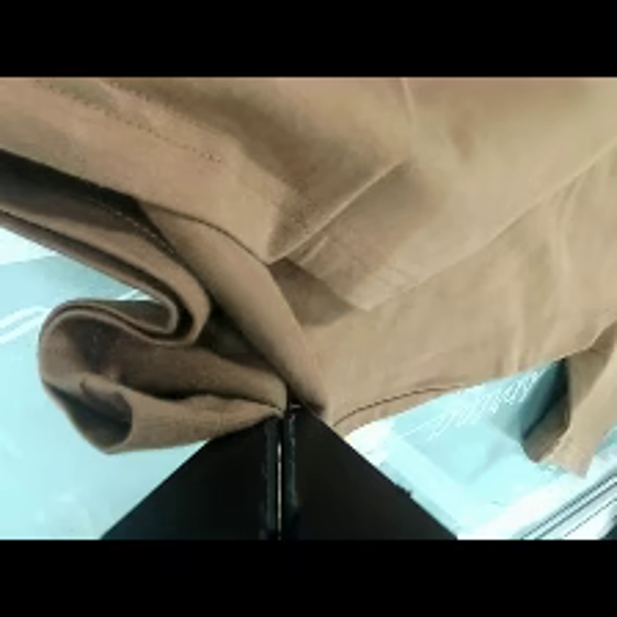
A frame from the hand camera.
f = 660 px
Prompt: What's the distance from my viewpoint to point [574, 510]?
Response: 59.1 cm

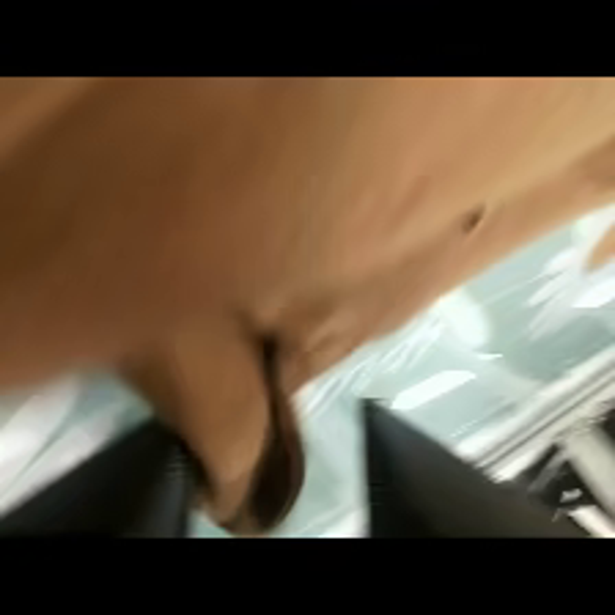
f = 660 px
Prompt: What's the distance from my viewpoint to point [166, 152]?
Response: 12.4 cm

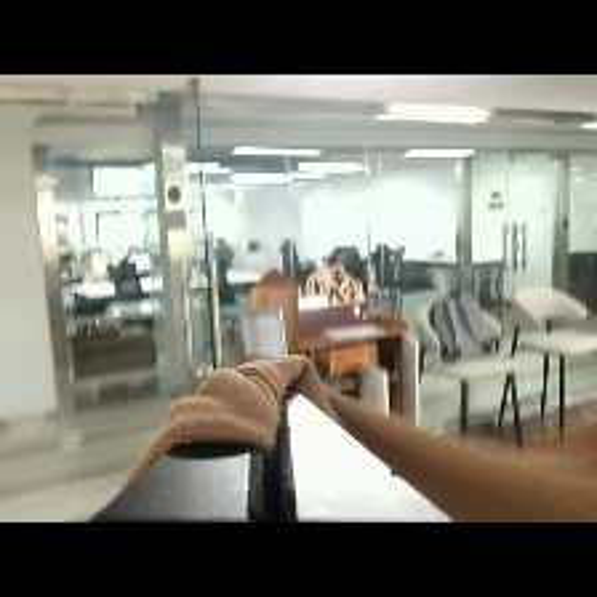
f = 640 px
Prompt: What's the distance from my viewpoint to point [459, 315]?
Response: 384.5 cm

